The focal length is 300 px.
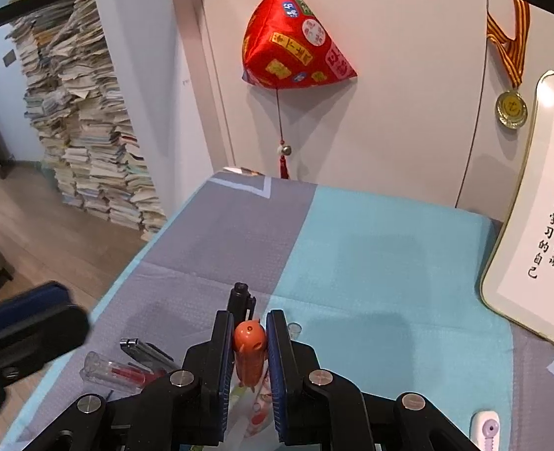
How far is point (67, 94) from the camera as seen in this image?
33.29 inches

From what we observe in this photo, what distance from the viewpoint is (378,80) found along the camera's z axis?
47.2 cm

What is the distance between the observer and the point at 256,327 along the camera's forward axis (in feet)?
0.35

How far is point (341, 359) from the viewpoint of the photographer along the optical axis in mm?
235

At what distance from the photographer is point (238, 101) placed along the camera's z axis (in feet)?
2.00

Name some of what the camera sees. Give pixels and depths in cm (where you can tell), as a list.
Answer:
- black pen [241, 295]
- table cloth [374, 258]: 31.5 cm
- metal clip [145, 350]: 12.9 cm
- orange pen [249, 347]: 10.5 cm

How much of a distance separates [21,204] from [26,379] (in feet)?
4.86

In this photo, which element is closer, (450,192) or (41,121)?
(450,192)

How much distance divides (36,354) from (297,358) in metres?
0.09

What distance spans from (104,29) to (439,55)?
69.1cm

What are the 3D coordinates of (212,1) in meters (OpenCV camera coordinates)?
(-0.112, -0.438, 0.468)

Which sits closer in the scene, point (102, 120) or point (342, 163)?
point (342, 163)

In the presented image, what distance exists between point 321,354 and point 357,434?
195 mm

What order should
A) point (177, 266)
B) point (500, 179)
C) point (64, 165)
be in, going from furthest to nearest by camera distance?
point (64, 165) > point (500, 179) > point (177, 266)

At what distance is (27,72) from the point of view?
0.83 meters

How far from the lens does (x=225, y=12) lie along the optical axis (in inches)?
18.78

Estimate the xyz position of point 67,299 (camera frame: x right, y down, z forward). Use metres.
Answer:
(-0.084, 0.029, 0.099)

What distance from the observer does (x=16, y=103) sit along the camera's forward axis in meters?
1.55
